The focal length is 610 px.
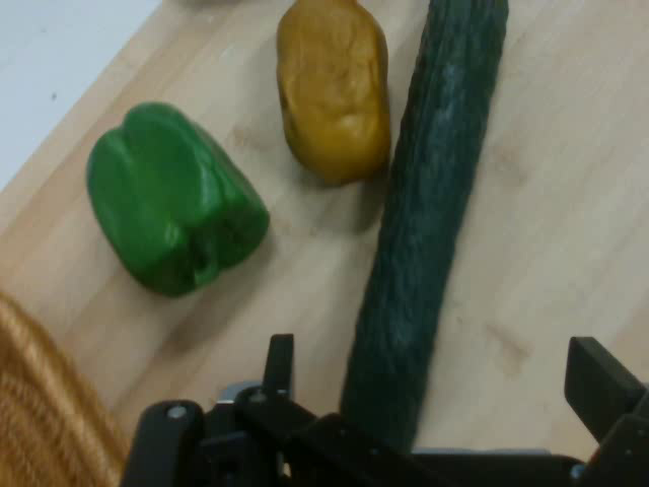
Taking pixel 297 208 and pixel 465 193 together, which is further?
pixel 297 208

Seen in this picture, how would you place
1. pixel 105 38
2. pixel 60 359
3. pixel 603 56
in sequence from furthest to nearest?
pixel 105 38 → pixel 603 56 → pixel 60 359

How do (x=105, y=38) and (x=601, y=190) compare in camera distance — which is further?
(x=105, y=38)

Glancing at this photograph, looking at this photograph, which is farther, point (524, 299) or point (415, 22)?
point (415, 22)

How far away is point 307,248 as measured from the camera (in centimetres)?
31.3

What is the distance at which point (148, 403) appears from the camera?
0.309 meters

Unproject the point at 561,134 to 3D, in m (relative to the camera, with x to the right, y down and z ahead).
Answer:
(0.115, -0.053, 0.302)

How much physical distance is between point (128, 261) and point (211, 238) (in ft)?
0.120

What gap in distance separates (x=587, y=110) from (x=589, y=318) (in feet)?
0.335

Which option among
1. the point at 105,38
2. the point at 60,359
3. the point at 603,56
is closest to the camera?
the point at 60,359

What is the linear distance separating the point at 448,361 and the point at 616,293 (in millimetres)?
81

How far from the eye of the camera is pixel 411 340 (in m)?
0.258

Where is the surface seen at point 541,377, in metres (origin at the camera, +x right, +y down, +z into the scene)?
(0.096, 0.060, 0.276)

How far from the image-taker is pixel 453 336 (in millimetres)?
288

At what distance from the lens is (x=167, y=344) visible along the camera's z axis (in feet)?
1.033

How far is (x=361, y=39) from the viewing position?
27.6 cm

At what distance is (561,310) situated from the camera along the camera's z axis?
28.1 cm

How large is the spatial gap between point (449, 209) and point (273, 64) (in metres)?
0.140

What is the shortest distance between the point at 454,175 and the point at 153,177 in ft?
0.438

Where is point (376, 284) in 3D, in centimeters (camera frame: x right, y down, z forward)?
(2.3, 1.8, 27.0)

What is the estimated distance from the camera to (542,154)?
0.301 m

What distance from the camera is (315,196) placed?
31.9 cm

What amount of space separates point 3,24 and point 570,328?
1.231 ft
